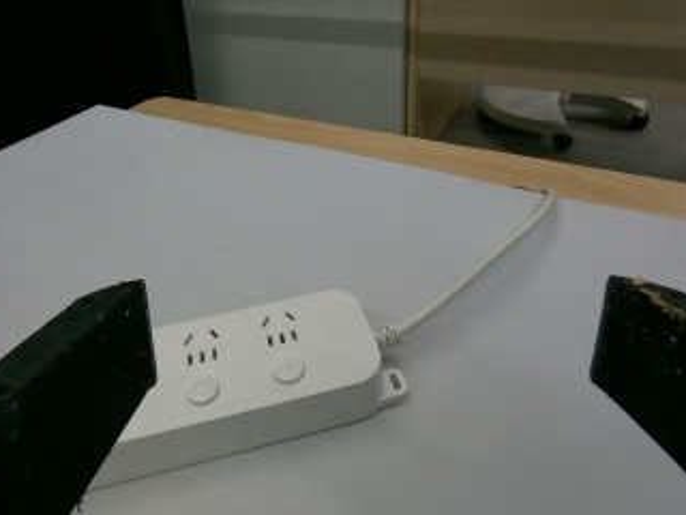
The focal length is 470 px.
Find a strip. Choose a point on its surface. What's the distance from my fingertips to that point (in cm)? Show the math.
Where the fingertips would meet: at (361, 284), depth ≈ 11.2 cm
Strip: at (247, 372), depth ≈ 22.9 cm
Ahead = object depth − fingertip depth = 22.9 − 11.2 = 11.7 cm
Right of the fingertips ≈ -4.7 cm
Down from the fingertips ≈ 5.0 cm
Total distance = √(ahead² + right² + down²) = √(11.7² + (-4.7)² + 5.0²) = 13.6 cm
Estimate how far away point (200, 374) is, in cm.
23.0
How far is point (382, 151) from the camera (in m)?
0.503
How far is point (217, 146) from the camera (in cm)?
50.6
